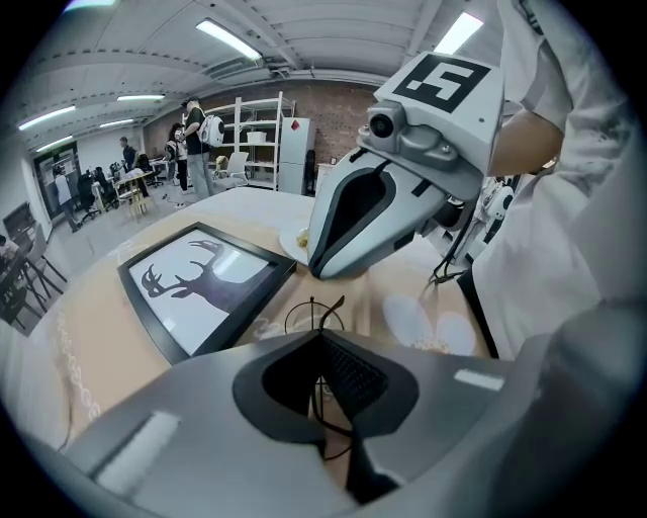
More than 200cm between the camera and the spot at (185,191)? Yes or no? -> yes
Which is further off, the spot at (179,258) or the spot at (278,123)? Use a full sentence. -> Of the pair the spot at (179,258) and the spot at (278,123), the one farther out is the spot at (278,123).
What is the true 3D distance from the spot at (327,206) to the spot at (278,123)? Use a full sentence. -> The 3D distance between the spot at (327,206) and the spot at (278,123) comes to 335.9cm.
How much larger is the depth of the spot at (348,183) than that of the spot at (442,158)? Use a full sentence. -> How much farther the spot at (348,183) is than the spot at (442,158) from the camera: 4.9cm.
Which sits further from the lens, the spot at (182,249) or the spot at (327,206)? Use a full sentence. -> When the spot at (327,206) and the spot at (182,249) are compared by camera distance, the farther is the spot at (182,249).
What is the Euclidean distance between the spot at (442,158) and the spot at (348,183)? Use a full sentence. -> A straight line from the spot at (442,158) to the spot at (348,183) would be 7.1cm long.
What is the true 3D distance from the spot at (185,191) to the spot at (182,249)? Use a full sentence. -> The distance of the spot at (185,191) from the spot at (182,249) is about 372.9cm.
